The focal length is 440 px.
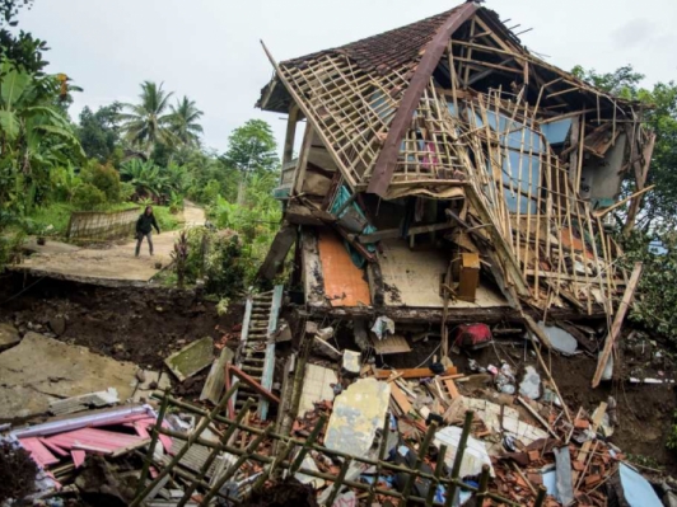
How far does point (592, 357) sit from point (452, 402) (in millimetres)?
2933

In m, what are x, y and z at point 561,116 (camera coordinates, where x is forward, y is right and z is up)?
(9.41, 4.79, 2.95)

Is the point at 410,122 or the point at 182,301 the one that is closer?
the point at 410,122

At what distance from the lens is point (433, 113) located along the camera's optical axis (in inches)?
305

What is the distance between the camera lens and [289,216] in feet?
26.6

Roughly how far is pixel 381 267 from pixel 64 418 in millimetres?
5032

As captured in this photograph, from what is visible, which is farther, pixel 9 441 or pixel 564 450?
pixel 564 450

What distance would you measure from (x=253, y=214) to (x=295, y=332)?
11004 mm

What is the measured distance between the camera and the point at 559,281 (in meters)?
7.72

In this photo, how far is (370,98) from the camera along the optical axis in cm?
788

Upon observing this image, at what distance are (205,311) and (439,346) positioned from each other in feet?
14.5

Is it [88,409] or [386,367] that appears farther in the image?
[386,367]

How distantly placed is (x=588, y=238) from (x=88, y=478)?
29.9 ft

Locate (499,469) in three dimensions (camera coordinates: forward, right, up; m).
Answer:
(5.67, 2.08, -2.80)

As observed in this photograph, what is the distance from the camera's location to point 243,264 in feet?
31.9

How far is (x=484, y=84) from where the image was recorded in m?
9.52

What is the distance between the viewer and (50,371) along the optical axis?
21.1 ft

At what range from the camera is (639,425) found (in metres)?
7.01

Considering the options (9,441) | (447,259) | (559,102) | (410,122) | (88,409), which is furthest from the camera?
(559,102)

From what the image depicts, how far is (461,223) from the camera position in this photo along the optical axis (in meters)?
6.95

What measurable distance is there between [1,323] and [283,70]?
22.0 feet

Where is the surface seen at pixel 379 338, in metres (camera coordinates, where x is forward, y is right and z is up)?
(6.95, 0.66, -1.36)

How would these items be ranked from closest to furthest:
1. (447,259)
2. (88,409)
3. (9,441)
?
(9,441) < (88,409) < (447,259)
